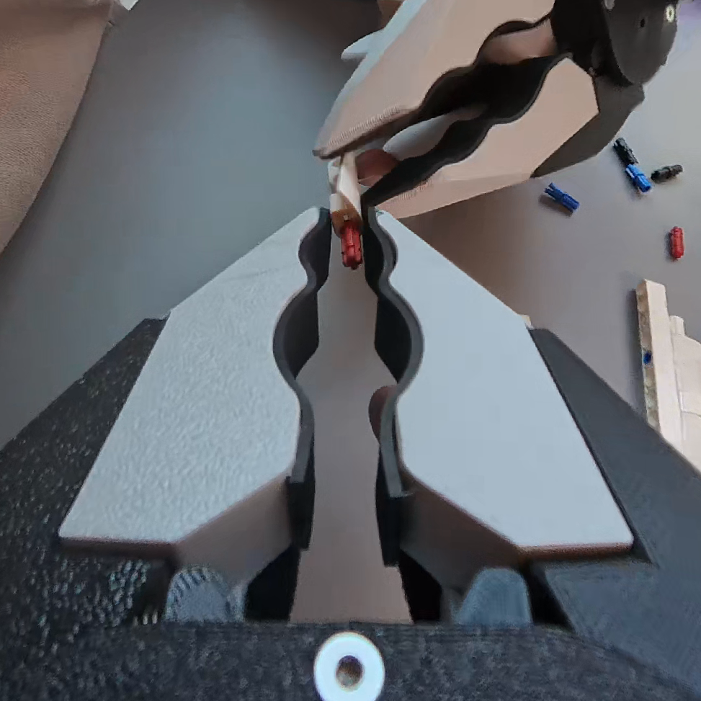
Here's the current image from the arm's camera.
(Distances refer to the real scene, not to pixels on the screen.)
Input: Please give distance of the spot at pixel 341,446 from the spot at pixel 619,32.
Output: about 0.165 m
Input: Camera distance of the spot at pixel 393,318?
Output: about 0.103 m
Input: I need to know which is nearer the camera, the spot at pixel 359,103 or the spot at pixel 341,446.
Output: the spot at pixel 359,103
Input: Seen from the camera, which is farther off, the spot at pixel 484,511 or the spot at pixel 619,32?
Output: the spot at pixel 619,32
